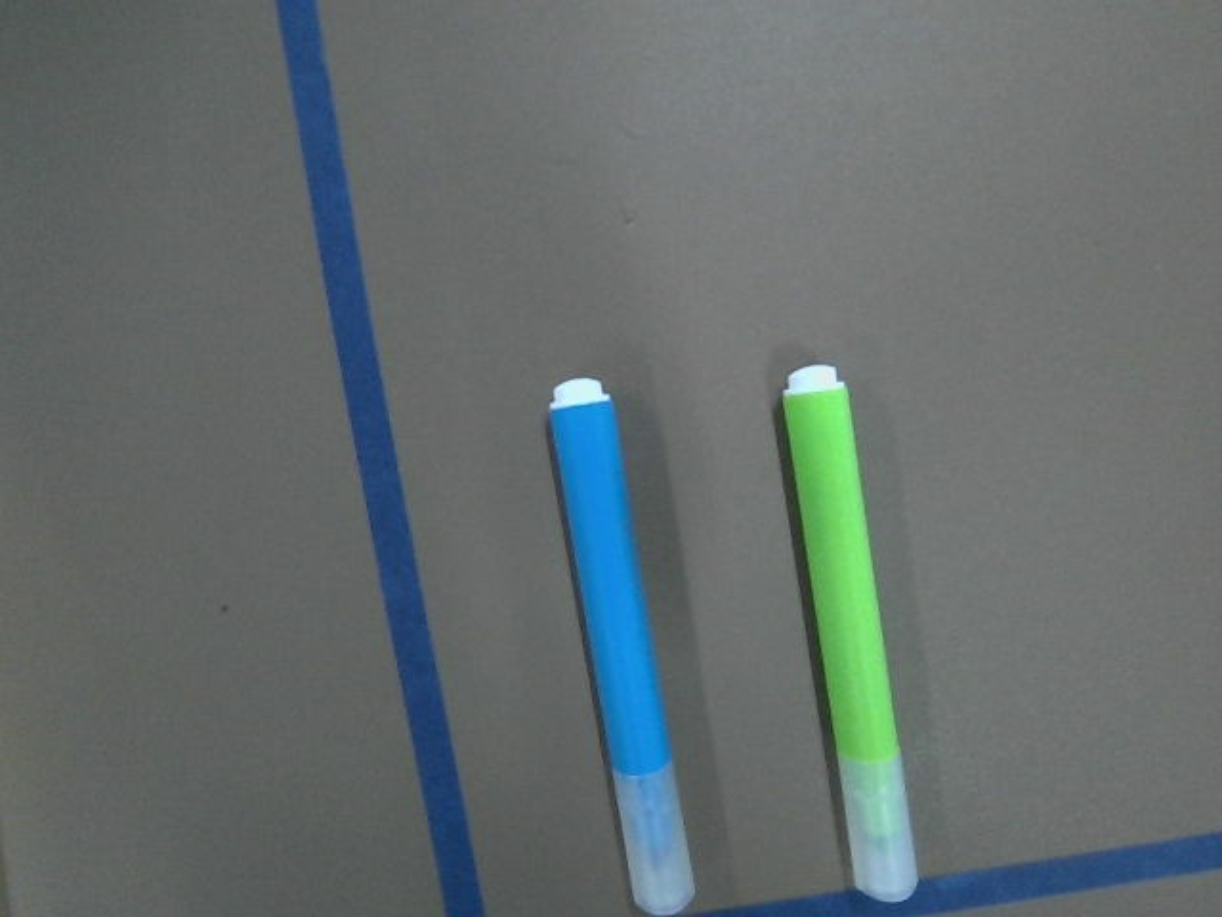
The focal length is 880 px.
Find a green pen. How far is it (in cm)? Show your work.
Location: (844, 595)
Opposite edges: (819, 638), (881, 629)
Size in the image = √((881 - 819)² + (638 - 629)²) = 63 px
True size ≈ 1.5 cm
Distance = focal length · true size / size in the image = 880 · 1.5 / 63 = 21.0 cm
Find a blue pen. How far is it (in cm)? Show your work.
Location: (621, 612)
Opposite edges: (586, 653), (654, 642)
Size in the image = √((654 - 586)² + (653 - 642)²) = 69 px
True size ≈ 1.7 cm
Distance = focal length · true size / size in the image = 880 · 1.7 / 69 = 21.7 cm
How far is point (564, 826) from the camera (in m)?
0.227
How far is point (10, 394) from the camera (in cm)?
22.3
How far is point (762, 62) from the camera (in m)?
0.220
